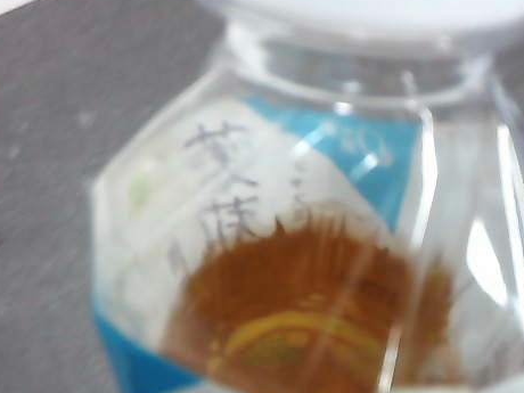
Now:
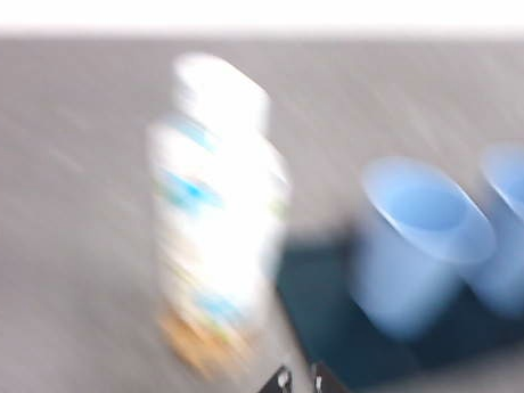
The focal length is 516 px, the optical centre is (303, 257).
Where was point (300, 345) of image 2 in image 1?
hidden
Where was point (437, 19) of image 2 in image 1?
out of view
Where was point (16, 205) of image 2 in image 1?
[34, 267]
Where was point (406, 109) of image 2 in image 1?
out of view
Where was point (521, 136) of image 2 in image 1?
out of view
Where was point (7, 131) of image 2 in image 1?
[4, 162]
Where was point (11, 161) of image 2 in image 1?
[17, 203]
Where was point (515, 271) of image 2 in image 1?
out of view
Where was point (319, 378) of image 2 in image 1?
on the gripper
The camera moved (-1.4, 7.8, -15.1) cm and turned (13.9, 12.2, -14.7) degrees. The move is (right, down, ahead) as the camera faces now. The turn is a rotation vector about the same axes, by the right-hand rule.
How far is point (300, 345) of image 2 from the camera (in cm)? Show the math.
Match in image 1: hidden, so can't triangulate
Estimated depth ≈ 41.8 cm
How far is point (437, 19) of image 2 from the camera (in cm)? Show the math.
Match in image 1: out of view, so can't triangulate
Estimated depth ≈ 89.9 cm
